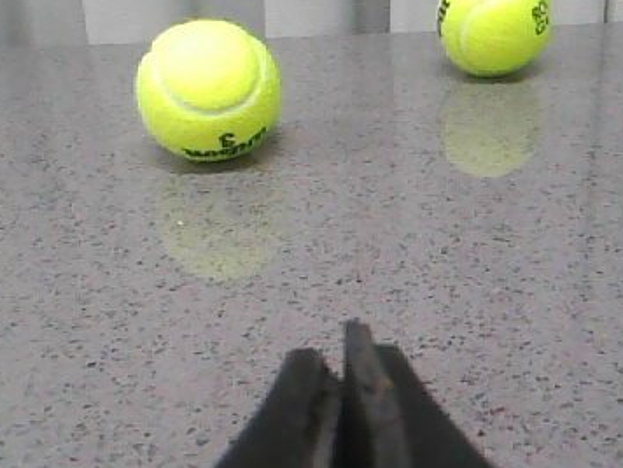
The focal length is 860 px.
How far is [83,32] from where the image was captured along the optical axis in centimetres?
66.6

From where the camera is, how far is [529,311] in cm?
28.4

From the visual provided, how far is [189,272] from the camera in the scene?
0.33m

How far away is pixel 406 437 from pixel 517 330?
0.636 ft

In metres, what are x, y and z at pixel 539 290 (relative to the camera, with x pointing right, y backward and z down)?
(0.079, -0.294, 0.019)

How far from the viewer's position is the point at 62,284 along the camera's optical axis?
1.071 ft

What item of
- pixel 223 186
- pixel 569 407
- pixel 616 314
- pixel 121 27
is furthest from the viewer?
pixel 121 27

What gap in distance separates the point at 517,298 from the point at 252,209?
0.428ft

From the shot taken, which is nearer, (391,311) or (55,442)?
(55,442)

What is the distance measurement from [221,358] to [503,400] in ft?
0.29

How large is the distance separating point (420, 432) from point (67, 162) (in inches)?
15.07

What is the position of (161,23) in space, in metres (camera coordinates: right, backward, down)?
(-0.114, -0.657, -0.161)

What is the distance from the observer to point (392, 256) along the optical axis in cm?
32.5

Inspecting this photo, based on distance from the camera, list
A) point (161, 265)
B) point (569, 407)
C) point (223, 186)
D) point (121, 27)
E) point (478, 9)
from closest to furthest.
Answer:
1. point (569, 407)
2. point (161, 265)
3. point (223, 186)
4. point (478, 9)
5. point (121, 27)

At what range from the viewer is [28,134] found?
487 millimetres

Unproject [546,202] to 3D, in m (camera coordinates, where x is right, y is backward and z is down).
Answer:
(0.098, -0.355, -0.013)

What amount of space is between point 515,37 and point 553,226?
7.73 inches

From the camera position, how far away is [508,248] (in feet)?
1.06

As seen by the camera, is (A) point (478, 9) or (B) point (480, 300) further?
(A) point (478, 9)

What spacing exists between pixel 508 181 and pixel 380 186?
0.06m

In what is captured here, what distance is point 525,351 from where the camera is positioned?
0.864 feet

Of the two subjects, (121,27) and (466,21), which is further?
(121,27)

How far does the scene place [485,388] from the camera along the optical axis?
249 millimetres
